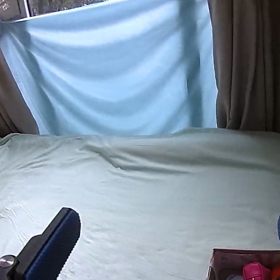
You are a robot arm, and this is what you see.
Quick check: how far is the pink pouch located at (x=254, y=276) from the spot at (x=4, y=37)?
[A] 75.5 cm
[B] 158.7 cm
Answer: [B] 158.7 cm
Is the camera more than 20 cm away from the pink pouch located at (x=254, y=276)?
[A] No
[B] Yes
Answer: [B] Yes
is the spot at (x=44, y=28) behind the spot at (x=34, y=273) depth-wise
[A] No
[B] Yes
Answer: [B] Yes
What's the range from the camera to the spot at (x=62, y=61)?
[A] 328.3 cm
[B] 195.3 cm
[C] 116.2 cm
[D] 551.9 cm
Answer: [C] 116.2 cm
